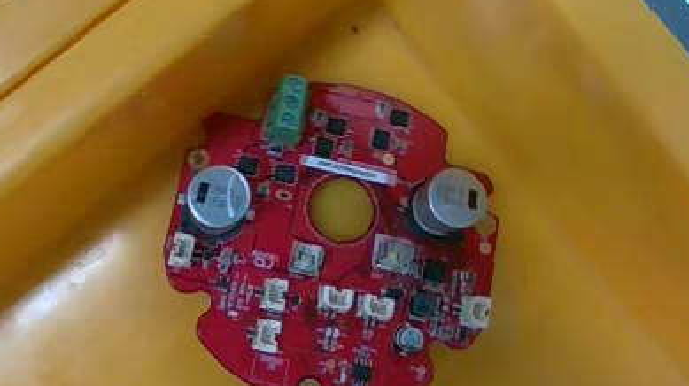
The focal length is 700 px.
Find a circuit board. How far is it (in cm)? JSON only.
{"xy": [239, 218], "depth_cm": 17.8}
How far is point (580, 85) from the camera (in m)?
0.157
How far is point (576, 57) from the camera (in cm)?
15.2
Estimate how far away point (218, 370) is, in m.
0.199
